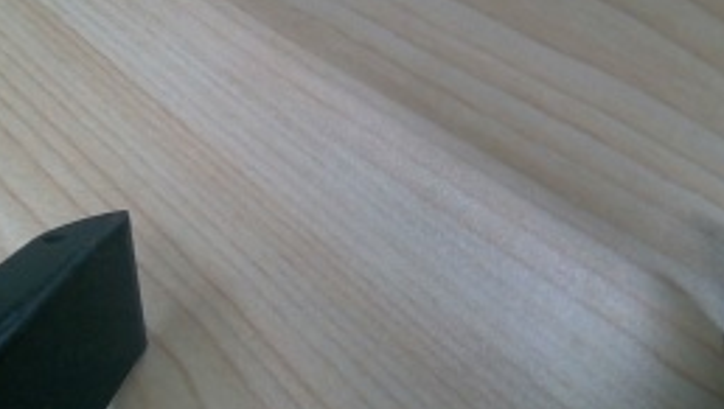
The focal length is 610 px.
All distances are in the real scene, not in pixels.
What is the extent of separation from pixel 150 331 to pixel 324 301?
35 millimetres

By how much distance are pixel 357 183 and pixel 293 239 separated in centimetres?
2.0

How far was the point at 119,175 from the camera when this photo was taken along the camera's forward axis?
13.9 centimetres

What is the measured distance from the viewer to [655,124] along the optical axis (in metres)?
0.146

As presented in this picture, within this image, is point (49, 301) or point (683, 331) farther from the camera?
point (683, 331)

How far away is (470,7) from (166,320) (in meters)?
0.110

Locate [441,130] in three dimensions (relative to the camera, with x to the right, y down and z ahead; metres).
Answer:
(0.019, -0.018, 0.145)

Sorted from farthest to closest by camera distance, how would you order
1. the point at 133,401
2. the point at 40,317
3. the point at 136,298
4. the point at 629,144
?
1. the point at 629,144
2. the point at 133,401
3. the point at 136,298
4. the point at 40,317

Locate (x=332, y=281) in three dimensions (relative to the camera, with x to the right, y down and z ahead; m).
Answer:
(-0.006, 0.016, 0.128)

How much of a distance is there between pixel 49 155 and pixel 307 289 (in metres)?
0.069

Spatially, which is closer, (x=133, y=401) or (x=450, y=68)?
(x=133, y=401)

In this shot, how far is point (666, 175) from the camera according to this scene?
0.457 ft

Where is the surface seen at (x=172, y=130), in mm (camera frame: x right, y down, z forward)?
(-45, -18, 144)

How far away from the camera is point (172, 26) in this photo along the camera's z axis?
0.520ft

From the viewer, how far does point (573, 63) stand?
154 mm

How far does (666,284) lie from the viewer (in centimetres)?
12.8

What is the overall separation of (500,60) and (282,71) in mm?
56

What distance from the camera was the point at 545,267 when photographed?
13.0cm

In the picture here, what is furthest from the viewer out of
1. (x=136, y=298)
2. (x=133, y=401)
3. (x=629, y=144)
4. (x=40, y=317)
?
(x=629, y=144)

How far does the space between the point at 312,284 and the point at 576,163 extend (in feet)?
0.220

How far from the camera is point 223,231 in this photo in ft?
0.437

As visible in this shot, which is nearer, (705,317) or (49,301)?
(49,301)

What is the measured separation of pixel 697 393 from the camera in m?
0.117
